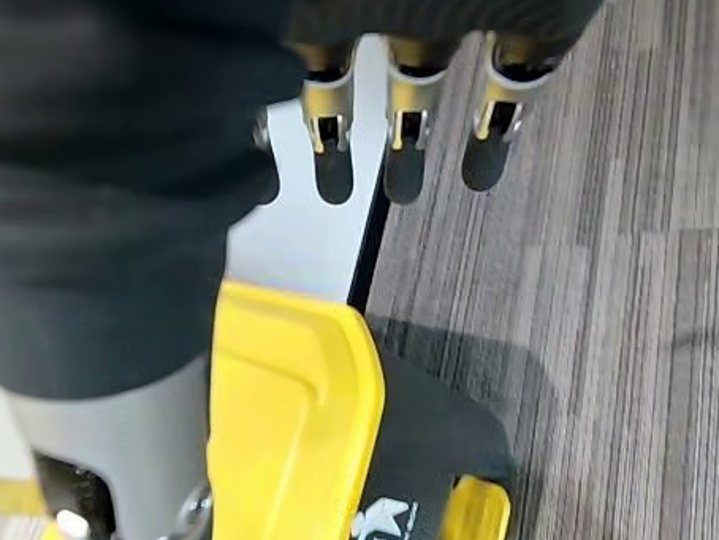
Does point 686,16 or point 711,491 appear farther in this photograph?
point 686,16

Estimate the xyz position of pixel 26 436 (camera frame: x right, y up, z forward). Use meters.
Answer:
(-0.049, -0.024, 0.068)

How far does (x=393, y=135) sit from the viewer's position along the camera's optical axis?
0.147m

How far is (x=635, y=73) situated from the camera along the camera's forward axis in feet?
2.460

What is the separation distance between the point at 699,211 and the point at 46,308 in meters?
0.737

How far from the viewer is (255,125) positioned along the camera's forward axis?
6.9 cm

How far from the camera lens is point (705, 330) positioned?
1.952 feet

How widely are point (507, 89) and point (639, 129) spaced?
27.60 inches

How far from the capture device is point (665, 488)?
0.556 metres

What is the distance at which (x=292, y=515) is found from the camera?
30.7cm

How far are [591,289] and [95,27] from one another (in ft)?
2.304

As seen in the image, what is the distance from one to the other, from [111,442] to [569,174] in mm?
769

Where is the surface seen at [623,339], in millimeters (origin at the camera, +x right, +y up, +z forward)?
(315, -85, 630)

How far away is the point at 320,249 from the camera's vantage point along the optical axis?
79.8 centimetres

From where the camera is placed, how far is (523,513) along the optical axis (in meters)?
0.608

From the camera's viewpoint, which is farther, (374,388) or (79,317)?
(374,388)

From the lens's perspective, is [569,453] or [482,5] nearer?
[482,5]
